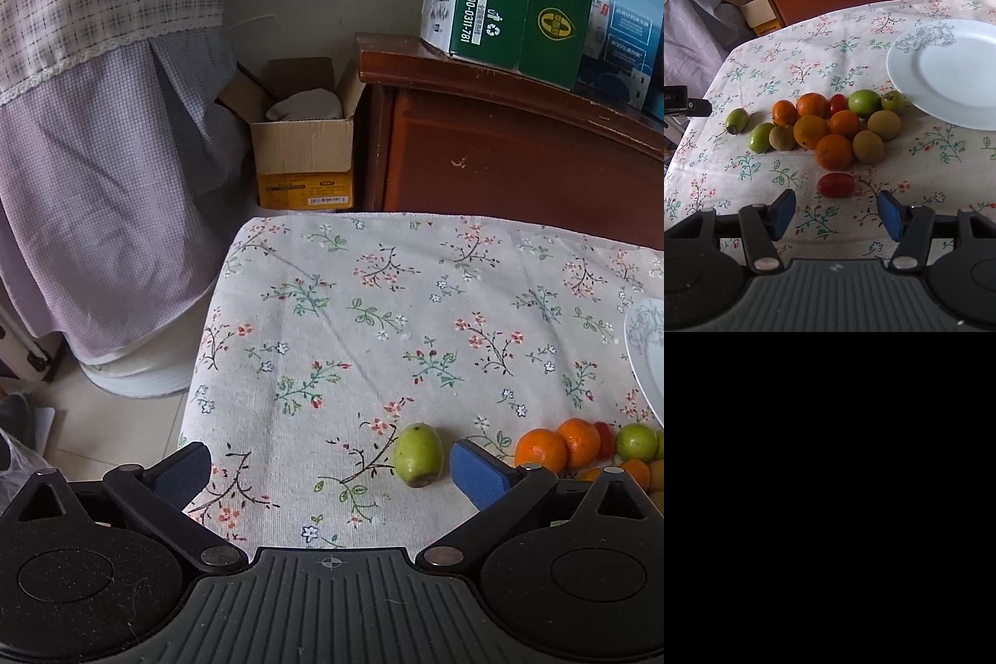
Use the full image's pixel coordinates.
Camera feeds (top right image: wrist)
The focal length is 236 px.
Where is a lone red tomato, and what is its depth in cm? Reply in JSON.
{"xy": [835, 185], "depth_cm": 18.7}
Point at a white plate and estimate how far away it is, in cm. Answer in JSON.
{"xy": [970, 74], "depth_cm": 22.6}
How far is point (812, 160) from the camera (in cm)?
22.5
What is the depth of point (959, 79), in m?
0.226
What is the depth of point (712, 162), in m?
0.269
